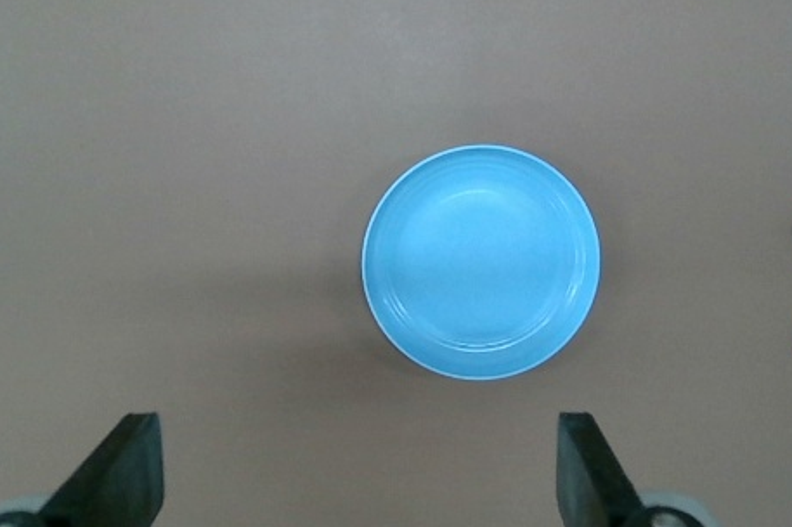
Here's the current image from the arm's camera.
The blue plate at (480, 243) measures 195mm across.
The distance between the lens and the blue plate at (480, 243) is 571mm.
